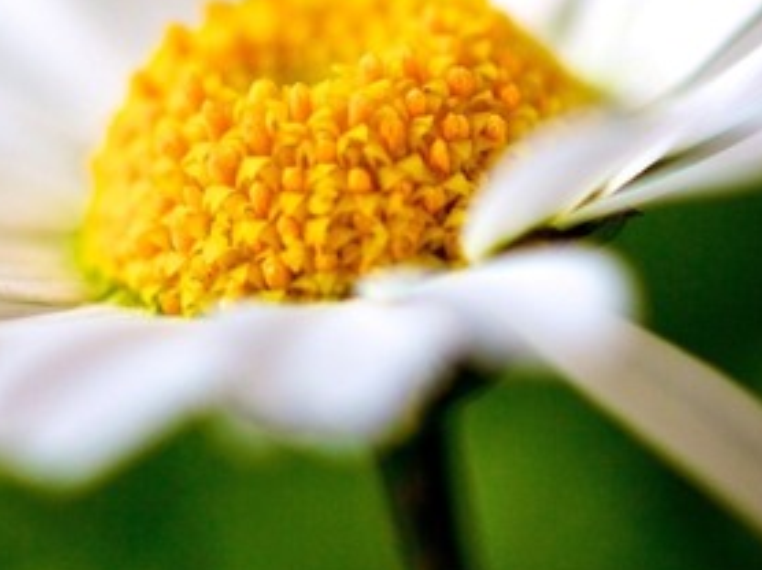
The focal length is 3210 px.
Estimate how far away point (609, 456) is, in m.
0.103
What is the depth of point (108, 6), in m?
0.105
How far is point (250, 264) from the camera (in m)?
0.081
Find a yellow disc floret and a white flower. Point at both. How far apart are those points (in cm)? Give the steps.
Yellow disc floret: pixel (311, 141), depth ≈ 8.3 cm
White flower: pixel (363, 64), depth ≈ 8.5 cm
Difference across the image ≈ 0.2 cm
Depth difference = 8.5 - 8.3 = 0.2 cm
Distance = sqrt(difference across the image^2 + depth difference^2) = sqrt(0.2^2 + 0.2^2) = 0.3 cm
